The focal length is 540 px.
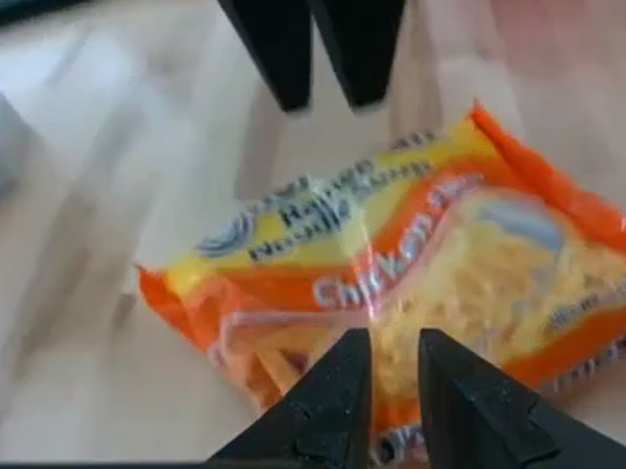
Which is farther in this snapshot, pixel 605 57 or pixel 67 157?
pixel 67 157

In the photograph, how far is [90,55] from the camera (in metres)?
0.409

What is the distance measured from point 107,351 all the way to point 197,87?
0.572ft

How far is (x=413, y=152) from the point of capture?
0.179 m

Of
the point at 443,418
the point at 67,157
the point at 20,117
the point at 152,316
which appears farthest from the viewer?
the point at 20,117

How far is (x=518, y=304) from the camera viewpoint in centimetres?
13.1

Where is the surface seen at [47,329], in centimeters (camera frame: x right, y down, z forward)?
(-11.4, 4.1, 23.7)

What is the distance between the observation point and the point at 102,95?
0.362 meters

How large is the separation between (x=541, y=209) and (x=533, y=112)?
0.094 metres

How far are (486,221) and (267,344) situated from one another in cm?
7.0

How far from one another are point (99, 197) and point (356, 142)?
5.45 inches

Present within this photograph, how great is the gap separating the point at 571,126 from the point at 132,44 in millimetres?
312

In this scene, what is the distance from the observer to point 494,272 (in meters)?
0.136

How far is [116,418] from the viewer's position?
195mm

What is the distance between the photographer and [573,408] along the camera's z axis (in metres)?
0.144

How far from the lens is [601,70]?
22.7 centimetres

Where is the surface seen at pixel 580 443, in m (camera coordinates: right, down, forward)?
(0.031, 0.024, 0.059)

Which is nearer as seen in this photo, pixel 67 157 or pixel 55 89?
pixel 67 157

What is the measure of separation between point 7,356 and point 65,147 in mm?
145

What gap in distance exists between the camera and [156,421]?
0.618 ft

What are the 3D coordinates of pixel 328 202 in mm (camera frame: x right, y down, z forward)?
(5, -10, 177)

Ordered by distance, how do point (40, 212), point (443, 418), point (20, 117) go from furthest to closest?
point (20, 117) → point (40, 212) → point (443, 418)

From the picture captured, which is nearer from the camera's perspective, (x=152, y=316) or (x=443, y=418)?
(x=443, y=418)
